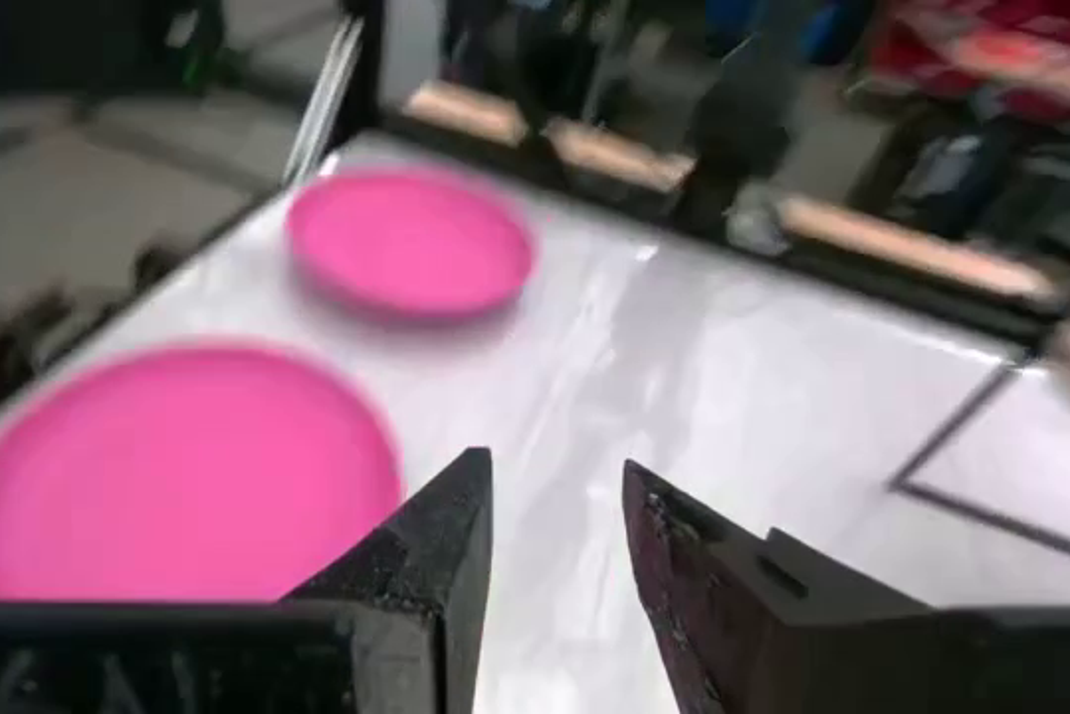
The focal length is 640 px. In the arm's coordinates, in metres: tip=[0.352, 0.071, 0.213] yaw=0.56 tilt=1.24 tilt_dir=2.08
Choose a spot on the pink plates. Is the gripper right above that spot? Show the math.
Pink plates: pixel (177, 467)
Going straight down, the gripper lands: below the picture
Error right in the picture ≈ -0.146 m
Error up in the picture ≈ 0.149 m
Picture right, in the arm's axes = (cos(yaw), sin(yaw)) = (cos(0.56), sin(0.56)) = (0.847, 0.531)
Picture up, in the arm's axes = (-sin(yaw), cos(yaw)) = (-0.531, 0.847)
Move = error right × picture right + error up × picture up = -0.146 × (0.847, 0.531) + 0.149 × (-0.531, 0.847) = (-0.203, 0.049) m
New position = tip + move = (0.352, 0.071) + (-0.203, 0.049) = (0.149, 0.120) m
Distance to move = √((-0.203)² + 0.049²) = 0.209 m
Lined up (within 0.02 m)? 0.209 ≥ 0.02, so no
